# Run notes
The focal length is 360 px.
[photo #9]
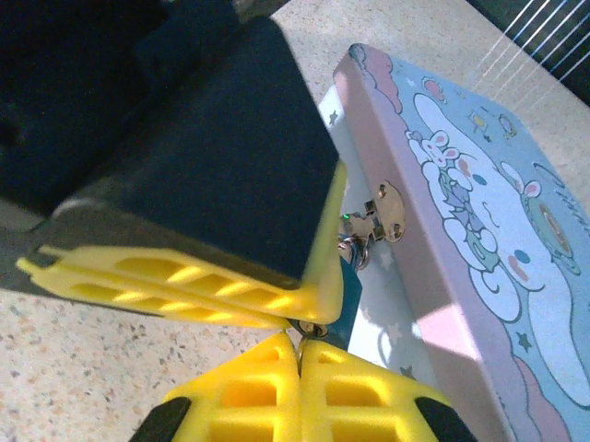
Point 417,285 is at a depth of 11.3 cm.
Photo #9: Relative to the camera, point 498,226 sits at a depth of 13.5 cm.
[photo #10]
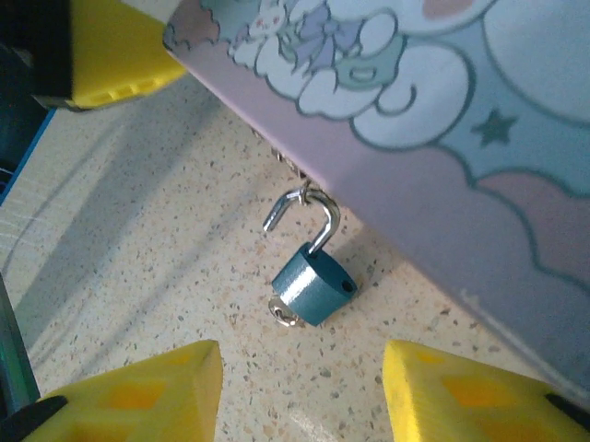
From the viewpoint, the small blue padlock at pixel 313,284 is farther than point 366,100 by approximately 5.5 cm.
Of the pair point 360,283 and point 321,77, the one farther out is point 360,283.
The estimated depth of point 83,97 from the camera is 16.9 cm.
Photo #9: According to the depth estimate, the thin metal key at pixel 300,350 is 8.4 cm from the camera.
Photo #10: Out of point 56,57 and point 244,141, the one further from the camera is point 244,141.
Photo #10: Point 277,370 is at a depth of 14.5 cm.
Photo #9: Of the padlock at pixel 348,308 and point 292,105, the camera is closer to point 292,105.
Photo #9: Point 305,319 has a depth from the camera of 8.2 cm.
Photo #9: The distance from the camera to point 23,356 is 13.5 cm.
